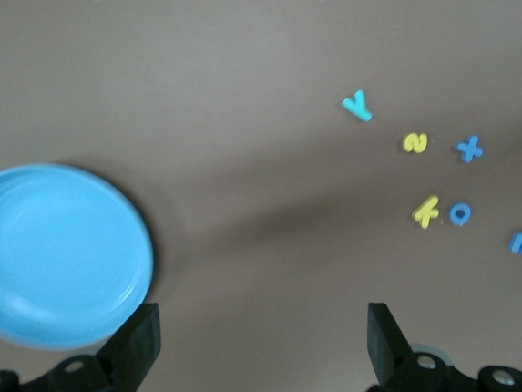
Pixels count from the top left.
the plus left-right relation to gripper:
right
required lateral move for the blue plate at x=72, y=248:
left
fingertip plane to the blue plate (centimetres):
20.5
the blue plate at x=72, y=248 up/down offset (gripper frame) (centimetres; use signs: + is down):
3.1
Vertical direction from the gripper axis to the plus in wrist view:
up
